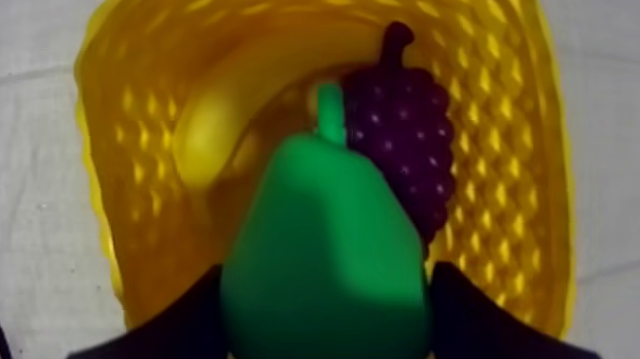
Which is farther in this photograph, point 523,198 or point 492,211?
point 492,211

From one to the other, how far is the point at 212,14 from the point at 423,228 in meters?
0.148

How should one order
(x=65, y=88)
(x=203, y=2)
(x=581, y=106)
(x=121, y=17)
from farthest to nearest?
(x=581, y=106) > (x=65, y=88) > (x=203, y=2) > (x=121, y=17)

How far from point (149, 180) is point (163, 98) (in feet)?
0.122

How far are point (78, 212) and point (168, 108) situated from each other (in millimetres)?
103

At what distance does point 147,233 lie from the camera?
0.489 ft

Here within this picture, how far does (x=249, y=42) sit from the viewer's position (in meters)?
0.195

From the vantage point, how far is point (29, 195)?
0.216 m

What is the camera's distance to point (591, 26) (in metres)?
0.257

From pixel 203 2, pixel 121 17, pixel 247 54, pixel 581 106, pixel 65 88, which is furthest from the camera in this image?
pixel 581 106

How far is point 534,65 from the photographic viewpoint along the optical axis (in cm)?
16.0

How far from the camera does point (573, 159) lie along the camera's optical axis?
26.2 centimetres

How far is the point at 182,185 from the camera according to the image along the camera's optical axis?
188 millimetres

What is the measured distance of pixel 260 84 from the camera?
0.195 meters

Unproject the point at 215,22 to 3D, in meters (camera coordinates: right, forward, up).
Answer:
(-0.049, 0.184, 0.073)

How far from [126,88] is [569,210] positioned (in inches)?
7.20

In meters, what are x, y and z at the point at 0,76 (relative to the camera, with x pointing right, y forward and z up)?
(-0.205, 0.207, 0.065)

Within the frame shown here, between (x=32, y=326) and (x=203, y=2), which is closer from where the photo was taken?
(x=203, y=2)

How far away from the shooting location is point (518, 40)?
0.164 meters

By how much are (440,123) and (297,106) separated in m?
0.073

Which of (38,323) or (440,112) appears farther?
(38,323)

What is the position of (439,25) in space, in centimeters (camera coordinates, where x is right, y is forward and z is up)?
(6.0, 20.0, 7.9)

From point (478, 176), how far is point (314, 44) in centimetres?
10.8
